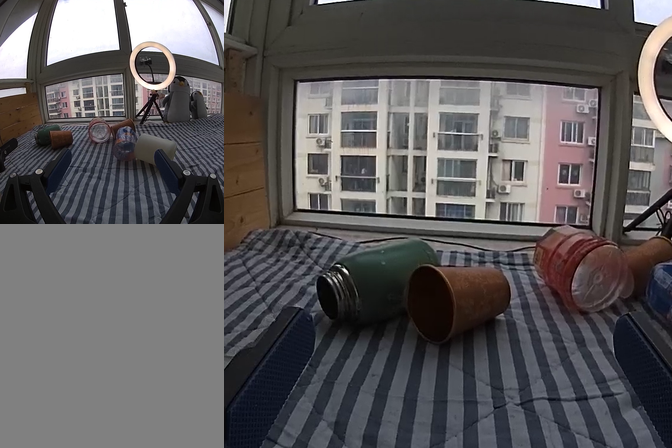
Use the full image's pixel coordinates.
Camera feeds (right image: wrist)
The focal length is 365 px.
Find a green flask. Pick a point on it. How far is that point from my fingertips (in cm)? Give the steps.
Where the fingertips would meet: pixel (464, 296), depth ≈ 13.1 cm
Green flask: pixel (374, 281), depth ≈ 32.8 cm
Ahead = object depth − fingertip depth = 32.8 − 13.1 = 19.7 cm
Right of the fingertips ≈ -8.4 cm
Down from the fingertips ≈ 4.1 cm
Total distance = √(ahead² + right² + down²) = √(19.7² + (-8.4)² + 4.1²) = 21.8 cm
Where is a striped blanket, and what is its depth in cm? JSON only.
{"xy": [463, 420], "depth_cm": 21.6}
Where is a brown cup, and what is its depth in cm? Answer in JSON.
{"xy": [456, 301], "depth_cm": 29.7}
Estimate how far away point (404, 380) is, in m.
0.256
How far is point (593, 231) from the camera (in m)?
0.703
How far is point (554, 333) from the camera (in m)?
0.334
